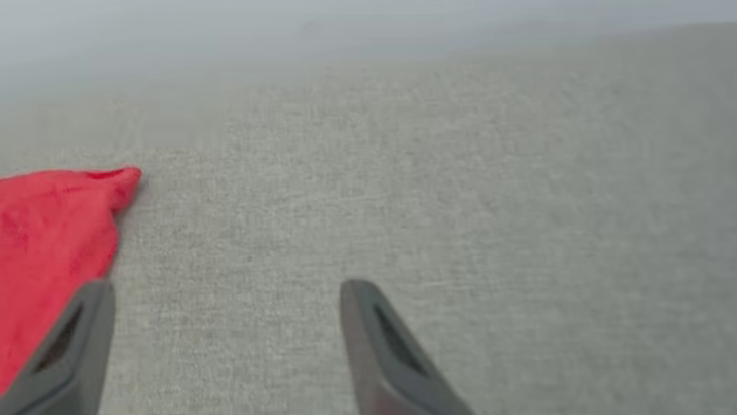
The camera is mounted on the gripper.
Q1. Estimate how far the spot at <702, 82> lies from the spot at <167, 157> in the physical scene. Use a full sentence.
A1. Taking depth into account, the spot at <167, 157> and the spot at <702, 82> are 0.254 metres apart.

Q2. How far is the spot at <536, 118> from where the picture was taken? Use a full sentence.
A2. Looking through the camera, the spot at <536, 118> is about 0.289 metres away.

Q3. What's the distance between the spot at <536, 118> and the spot at <550, 153>? Use a full sentence.
A3. The 3D distance between the spot at <536, 118> and the spot at <550, 153> comes to 0.025 metres.

Q4. How long would a straight line from the spot at <732, 82> to the spot at <106, 180> be? Reply in plain English.
A4. Straight-line distance, the spot at <732, 82> to the spot at <106, 180>: 0.292 metres.

Q5. How far from the camera would you say the spot at <550, 153> is? Use a full sentence.
A5. The range from the camera to the spot at <550, 153> is 0.272 metres.

Q6. What distance separates the spot at <702, 82> from the camera? Use a full sentence.
A6. The estimated depth of the spot at <702, 82> from the camera is 0.312 metres.

Q7. How far is the spot at <732, 82> from me, looking through this camera? Use a full sentence.
A7. Seen from the camera, the spot at <732, 82> lies at a depth of 0.311 metres.

